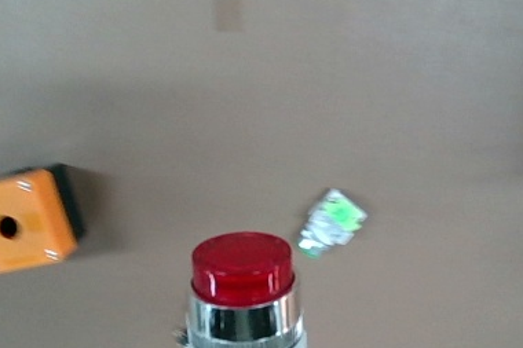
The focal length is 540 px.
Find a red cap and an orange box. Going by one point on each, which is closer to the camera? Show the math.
Red cap: pixel (241, 268), depth ≈ 11.7 cm
Orange box: pixel (21, 220), depth ≈ 45.7 cm
Compare the depths: 11.7 < 45.7
Answer: red cap
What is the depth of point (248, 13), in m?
0.459
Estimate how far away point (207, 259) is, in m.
0.122
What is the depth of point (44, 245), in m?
0.464
